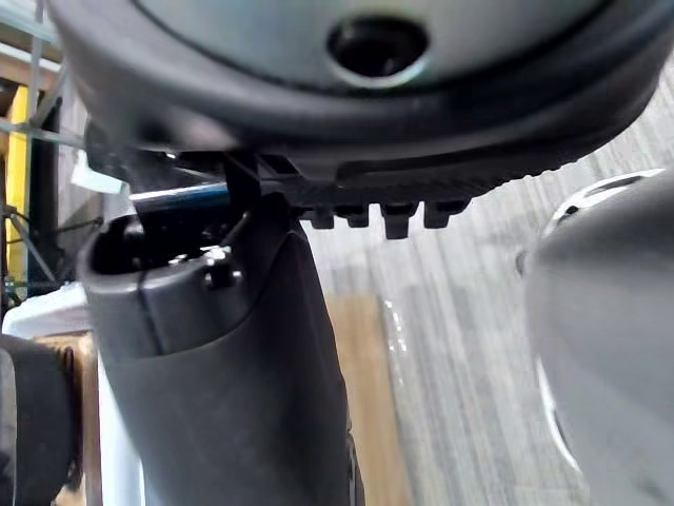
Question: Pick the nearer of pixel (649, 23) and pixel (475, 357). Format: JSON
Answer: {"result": "pixel (649, 23)"}

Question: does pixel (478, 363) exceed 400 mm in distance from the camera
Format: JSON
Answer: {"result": true}

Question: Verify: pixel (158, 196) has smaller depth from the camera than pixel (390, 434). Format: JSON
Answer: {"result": true}

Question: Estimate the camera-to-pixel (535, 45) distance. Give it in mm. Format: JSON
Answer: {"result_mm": 45}

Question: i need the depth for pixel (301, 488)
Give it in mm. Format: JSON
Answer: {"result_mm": 70}

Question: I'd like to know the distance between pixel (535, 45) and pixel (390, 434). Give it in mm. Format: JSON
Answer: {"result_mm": 844}

